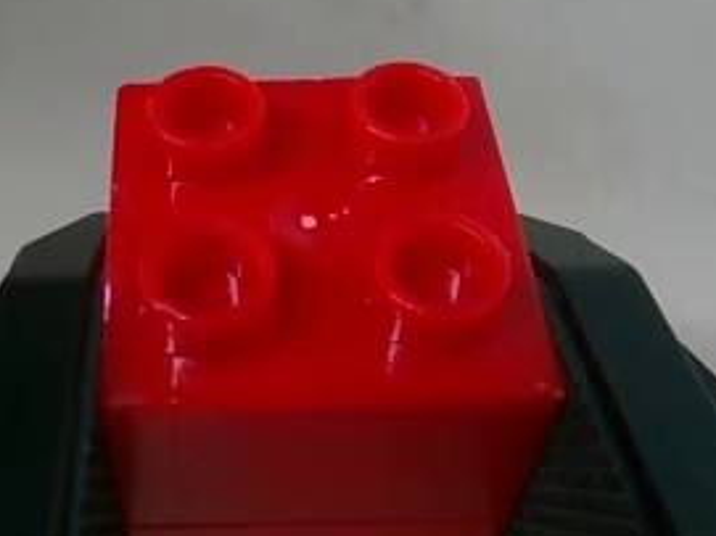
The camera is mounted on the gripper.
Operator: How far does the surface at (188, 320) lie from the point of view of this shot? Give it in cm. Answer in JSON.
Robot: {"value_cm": 6.8}
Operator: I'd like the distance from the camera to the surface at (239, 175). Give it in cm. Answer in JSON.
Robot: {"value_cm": 7.8}
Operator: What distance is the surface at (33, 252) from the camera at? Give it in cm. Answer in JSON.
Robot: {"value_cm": 7.8}
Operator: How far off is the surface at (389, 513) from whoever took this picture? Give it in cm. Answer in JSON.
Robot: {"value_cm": 8.1}
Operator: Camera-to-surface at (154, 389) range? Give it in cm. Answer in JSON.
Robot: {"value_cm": 6.8}
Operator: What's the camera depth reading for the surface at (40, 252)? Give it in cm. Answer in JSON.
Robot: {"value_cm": 7.8}
